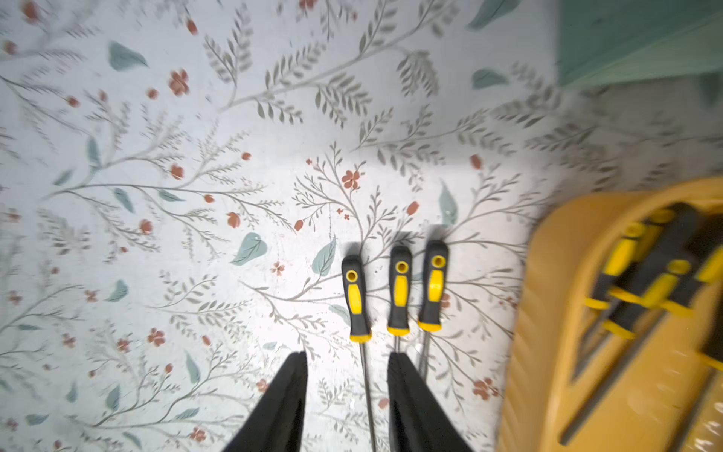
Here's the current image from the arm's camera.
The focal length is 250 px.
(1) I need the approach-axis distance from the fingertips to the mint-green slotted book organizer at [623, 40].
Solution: Roughly 8.0 cm.
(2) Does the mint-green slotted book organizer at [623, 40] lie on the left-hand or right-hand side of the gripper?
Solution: Right.
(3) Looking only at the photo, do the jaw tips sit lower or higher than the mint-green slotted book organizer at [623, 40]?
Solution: Lower.
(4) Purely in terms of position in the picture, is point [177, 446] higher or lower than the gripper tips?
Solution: Lower.
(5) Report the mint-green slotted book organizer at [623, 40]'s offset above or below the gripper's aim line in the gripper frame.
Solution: Up by 10.6 cm.
